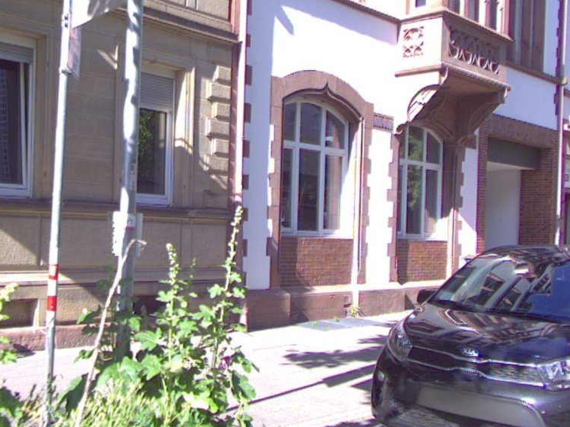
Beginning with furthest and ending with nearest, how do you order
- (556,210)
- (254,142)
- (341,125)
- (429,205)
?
(556,210), (429,205), (341,125), (254,142)

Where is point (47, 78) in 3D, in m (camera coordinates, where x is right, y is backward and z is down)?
(-2.68, -8.24, -1.50)

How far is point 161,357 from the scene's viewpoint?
8048 millimetres

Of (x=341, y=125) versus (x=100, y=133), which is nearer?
(x=100, y=133)

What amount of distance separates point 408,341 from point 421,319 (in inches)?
7.4

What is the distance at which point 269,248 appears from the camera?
1148cm

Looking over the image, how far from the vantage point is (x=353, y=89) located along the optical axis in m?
13.2

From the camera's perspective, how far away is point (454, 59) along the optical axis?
14.2 meters

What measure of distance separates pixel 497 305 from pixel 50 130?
497 centimetres

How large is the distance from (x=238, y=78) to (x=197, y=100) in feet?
2.97

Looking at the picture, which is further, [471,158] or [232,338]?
[471,158]

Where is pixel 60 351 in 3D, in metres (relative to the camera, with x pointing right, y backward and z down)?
(-2.43, -7.88, 1.46)

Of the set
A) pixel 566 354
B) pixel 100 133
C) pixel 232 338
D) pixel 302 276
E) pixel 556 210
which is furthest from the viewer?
pixel 556 210

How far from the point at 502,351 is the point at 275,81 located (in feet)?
22.9

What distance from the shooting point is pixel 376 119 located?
13781 millimetres

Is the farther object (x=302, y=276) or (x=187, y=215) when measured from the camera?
(x=302, y=276)

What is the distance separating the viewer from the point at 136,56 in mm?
3625

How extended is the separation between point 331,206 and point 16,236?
7.09 meters

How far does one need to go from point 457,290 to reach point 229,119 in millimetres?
5120

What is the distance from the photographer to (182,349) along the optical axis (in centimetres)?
870

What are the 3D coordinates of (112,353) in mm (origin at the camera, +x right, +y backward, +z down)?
(-1874, -8026, 1486)

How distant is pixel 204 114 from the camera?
34.0 ft

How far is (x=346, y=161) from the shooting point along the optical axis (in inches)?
537
